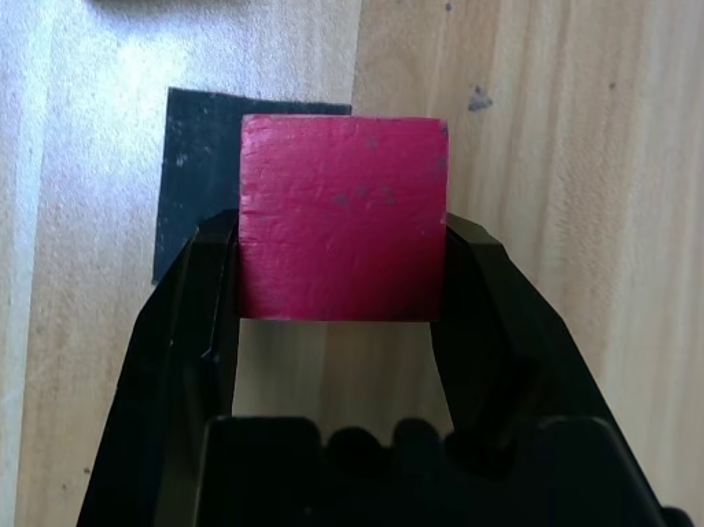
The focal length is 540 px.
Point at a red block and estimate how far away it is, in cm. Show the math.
Position in the image: (341, 216)
Endpoints: (239, 215), (445, 222)
Size in the image = √((445 - 239)² + (222 - 215)²) = 206 px
Physical size ≈ 3.9 cm
Depth = focal length · physical size / size in the image = 540 · 3.9 / 206 = 10.2 cm
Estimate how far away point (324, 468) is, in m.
0.058
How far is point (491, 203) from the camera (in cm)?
15.0
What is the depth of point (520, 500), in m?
0.055
